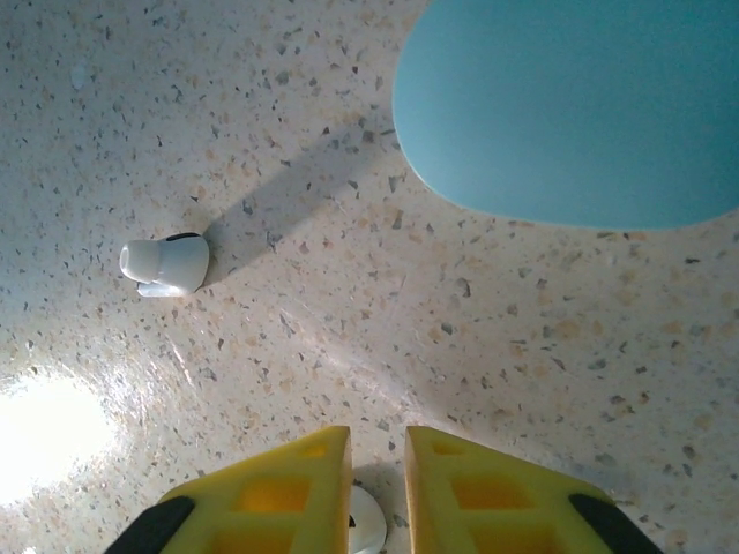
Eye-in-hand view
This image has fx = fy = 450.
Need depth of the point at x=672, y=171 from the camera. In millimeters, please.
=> 61
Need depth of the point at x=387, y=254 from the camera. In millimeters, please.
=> 109
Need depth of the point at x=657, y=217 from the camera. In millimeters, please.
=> 64
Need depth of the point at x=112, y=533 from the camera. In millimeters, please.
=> 177
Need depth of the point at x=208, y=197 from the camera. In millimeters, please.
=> 131
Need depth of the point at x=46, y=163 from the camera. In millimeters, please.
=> 162
